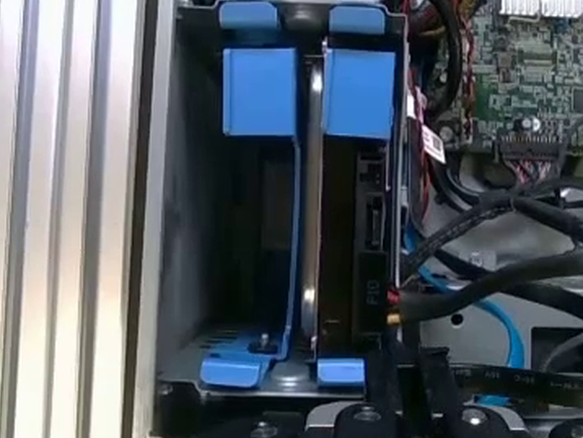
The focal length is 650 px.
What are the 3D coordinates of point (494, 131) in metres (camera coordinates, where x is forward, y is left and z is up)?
(0.322, -0.104, 0.045)

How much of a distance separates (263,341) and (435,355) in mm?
87

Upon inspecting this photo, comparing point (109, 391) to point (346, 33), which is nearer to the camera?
point (346, 33)

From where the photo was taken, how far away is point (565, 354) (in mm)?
237

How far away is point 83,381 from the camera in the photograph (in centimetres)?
34.9

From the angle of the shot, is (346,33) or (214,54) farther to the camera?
(214,54)

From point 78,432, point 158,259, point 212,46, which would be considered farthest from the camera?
point 78,432

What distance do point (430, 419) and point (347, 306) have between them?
0.255ft

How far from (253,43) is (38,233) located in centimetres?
20.8

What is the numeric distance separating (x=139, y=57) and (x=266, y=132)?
0.197 m

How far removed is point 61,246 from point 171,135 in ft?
0.622

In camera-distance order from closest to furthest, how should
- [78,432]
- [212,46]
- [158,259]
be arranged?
[158,259] → [212,46] → [78,432]

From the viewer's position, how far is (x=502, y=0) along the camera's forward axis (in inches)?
12.49

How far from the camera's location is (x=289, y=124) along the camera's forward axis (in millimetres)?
191

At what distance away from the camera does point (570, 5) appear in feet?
1.033

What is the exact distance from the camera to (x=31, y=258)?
0.352 m

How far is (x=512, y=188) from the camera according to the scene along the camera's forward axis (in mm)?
317

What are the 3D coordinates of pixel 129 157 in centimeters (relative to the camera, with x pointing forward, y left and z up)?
(35.4, 8.6, 3.4)

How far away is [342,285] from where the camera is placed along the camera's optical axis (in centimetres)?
19.3

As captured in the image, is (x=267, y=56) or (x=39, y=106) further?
(x=39, y=106)

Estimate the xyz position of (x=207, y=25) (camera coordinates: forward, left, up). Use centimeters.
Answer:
(19.8, 2.5, 6.0)

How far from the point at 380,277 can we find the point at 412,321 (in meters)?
0.016

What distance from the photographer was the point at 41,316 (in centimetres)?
35.1
